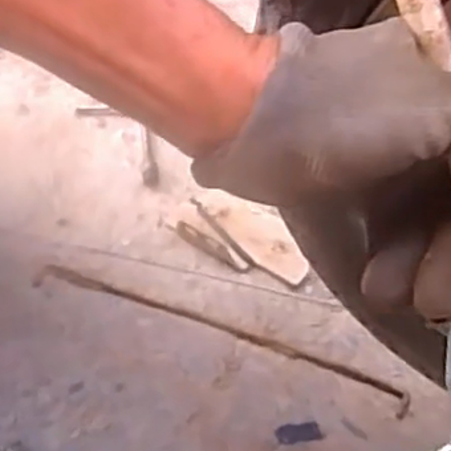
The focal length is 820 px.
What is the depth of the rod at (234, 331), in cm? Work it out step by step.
Endpoints: (40, 269), (410, 406)
Real span ≈ 31.1 cm
Apparent span = √((410 − 40)² + (406 − 269)²) = 395 px
Distance from the camera = focal length × real span / apparent span = 820 × 31.1 / 395 = 64.6 cm
